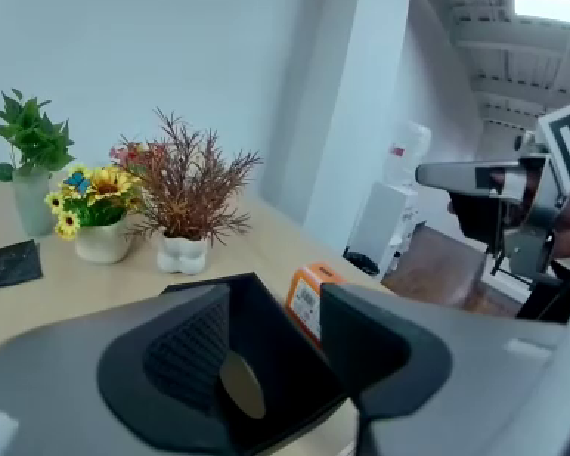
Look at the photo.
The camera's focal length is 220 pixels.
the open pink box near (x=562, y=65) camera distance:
not visible
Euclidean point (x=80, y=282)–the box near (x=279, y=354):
13.4 inches
